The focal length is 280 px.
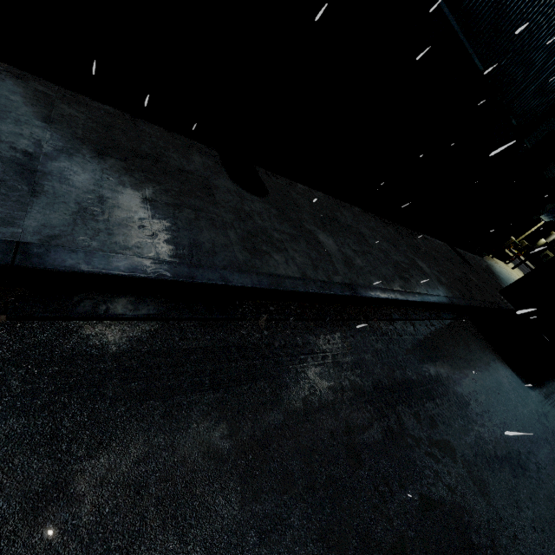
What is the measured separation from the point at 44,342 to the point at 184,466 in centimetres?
166

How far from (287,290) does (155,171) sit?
3.04 meters

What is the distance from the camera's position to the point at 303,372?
3.88 meters

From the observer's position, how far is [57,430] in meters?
2.15

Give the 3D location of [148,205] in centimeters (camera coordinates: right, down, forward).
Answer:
(-189, -105, 406)

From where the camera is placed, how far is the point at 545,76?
355 inches

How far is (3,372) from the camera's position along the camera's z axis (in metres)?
2.20

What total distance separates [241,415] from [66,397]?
5.28 ft

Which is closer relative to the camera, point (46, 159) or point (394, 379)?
point (46, 159)

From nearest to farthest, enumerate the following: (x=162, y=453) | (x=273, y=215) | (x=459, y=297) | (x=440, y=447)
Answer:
(x=162, y=453)
(x=440, y=447)
(x=273, y=215)
(x=459, y=297)

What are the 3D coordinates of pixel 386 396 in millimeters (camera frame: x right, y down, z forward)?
(1753, 1920, 4469)

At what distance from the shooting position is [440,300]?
8.19 metres

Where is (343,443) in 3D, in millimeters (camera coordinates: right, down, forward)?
(825, 2065, 3451)

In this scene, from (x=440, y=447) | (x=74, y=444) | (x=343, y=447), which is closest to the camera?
(x=74, y=444)

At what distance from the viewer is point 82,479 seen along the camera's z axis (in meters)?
2.04

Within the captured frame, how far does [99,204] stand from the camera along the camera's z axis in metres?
3.57

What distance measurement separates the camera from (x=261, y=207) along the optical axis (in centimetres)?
600

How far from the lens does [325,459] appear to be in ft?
10.4

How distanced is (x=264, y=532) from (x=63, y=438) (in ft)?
6.03

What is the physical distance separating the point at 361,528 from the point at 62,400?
3139mm

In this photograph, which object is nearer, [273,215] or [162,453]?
[162,453]

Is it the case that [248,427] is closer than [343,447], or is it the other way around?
[248,427]

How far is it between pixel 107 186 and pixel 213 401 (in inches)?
127
